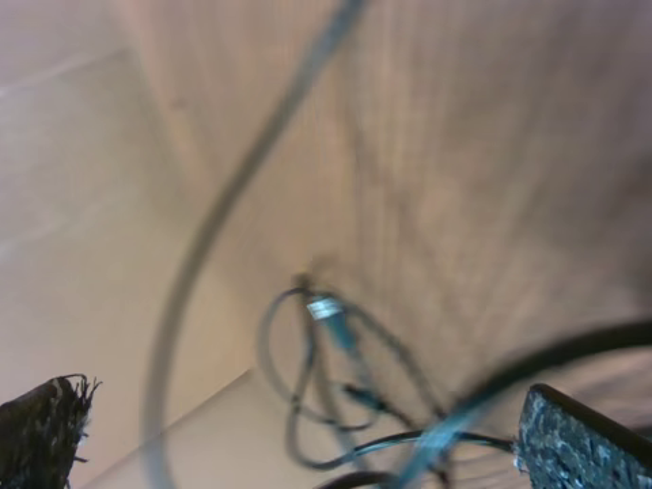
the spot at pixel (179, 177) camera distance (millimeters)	467
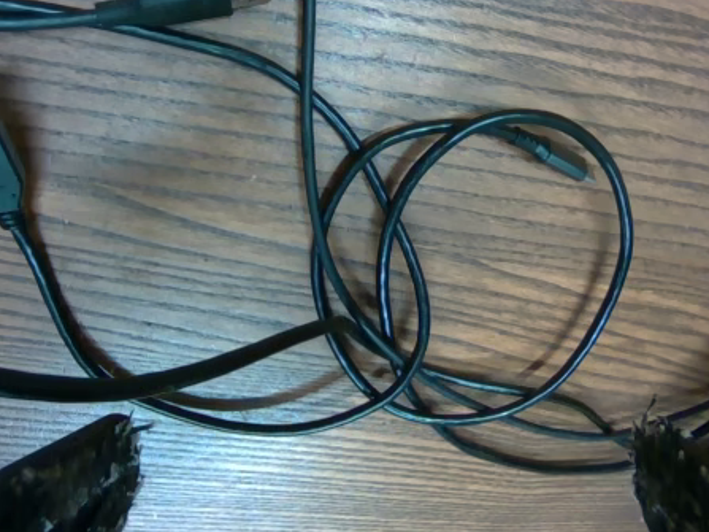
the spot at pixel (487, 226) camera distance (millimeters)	205
